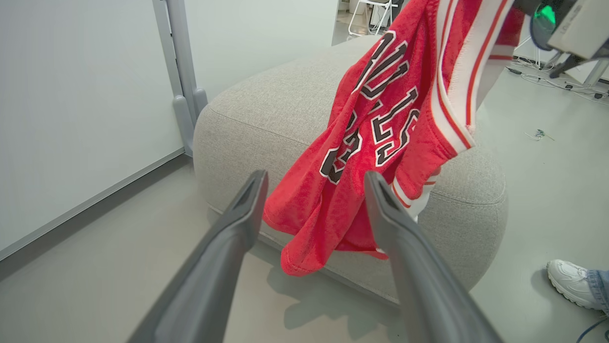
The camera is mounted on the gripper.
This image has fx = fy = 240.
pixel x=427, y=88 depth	21.5 centimetres
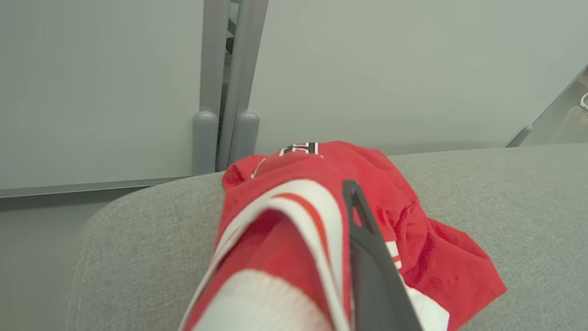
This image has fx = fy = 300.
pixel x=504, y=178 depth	38.2 centimetres
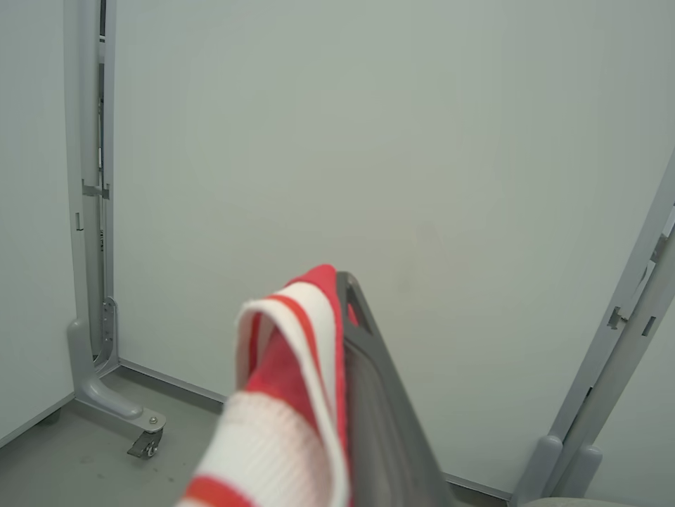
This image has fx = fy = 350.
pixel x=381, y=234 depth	60.9 centimetres
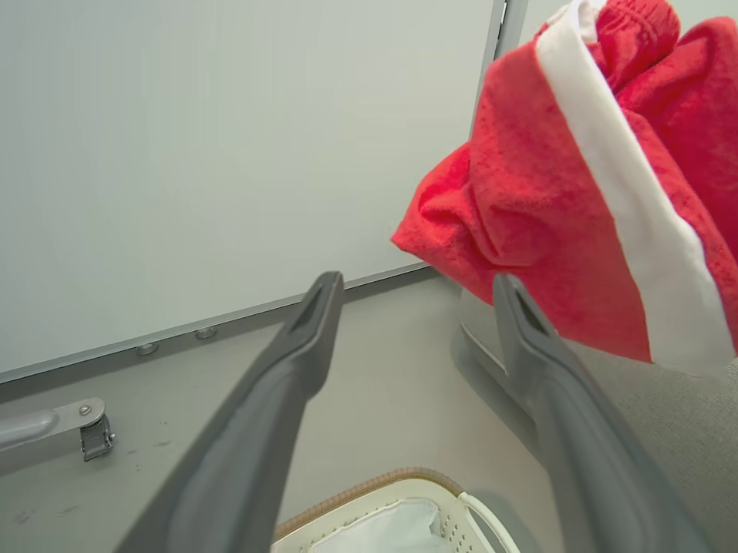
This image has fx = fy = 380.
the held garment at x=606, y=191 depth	13.0 centimetres
